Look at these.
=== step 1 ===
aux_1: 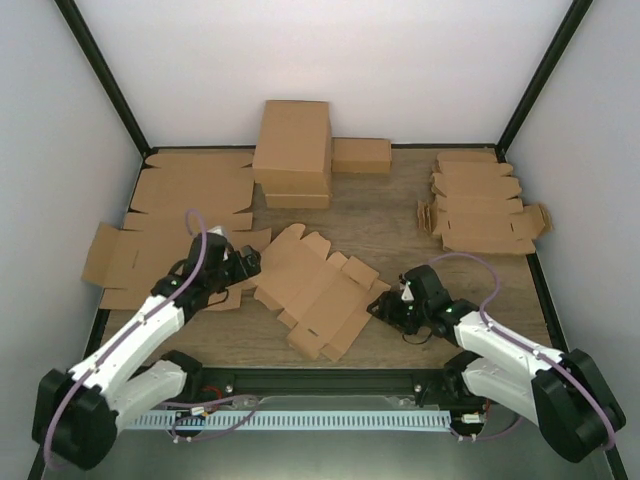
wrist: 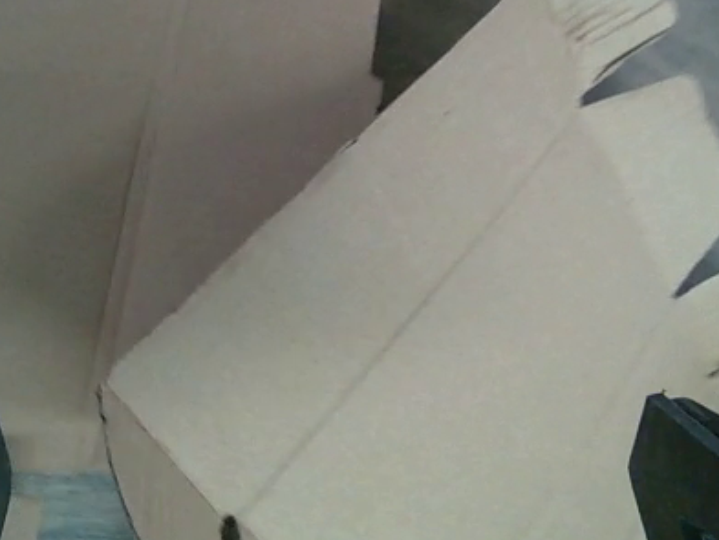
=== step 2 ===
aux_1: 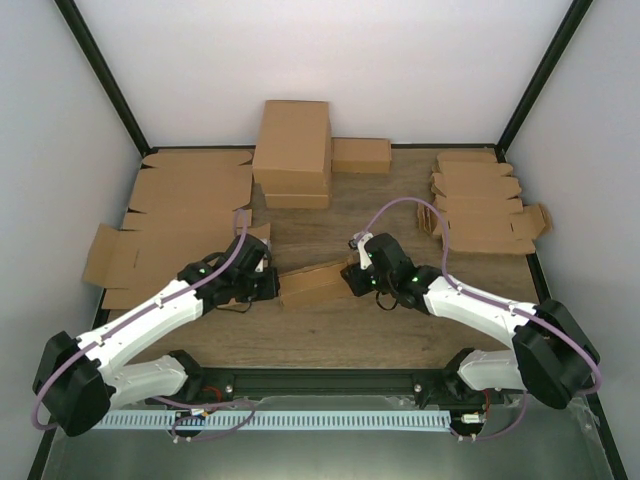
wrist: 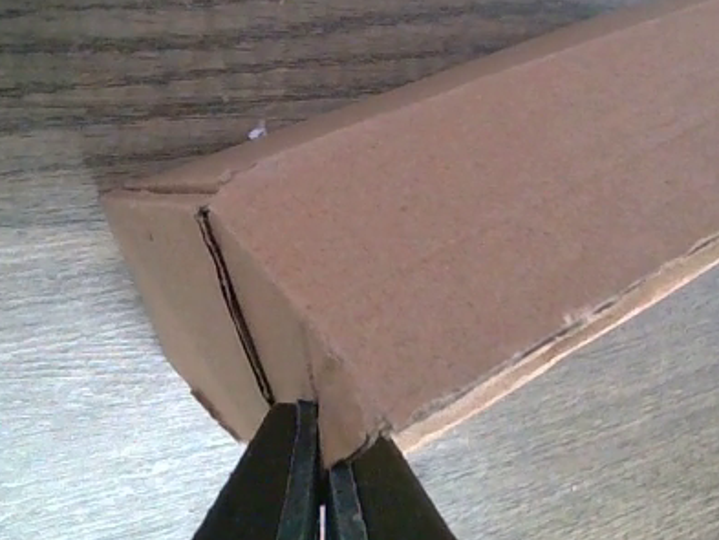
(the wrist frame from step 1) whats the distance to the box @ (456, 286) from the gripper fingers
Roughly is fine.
About 118 mm.
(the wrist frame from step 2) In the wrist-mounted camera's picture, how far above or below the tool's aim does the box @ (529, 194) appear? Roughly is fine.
About 23 mm up.
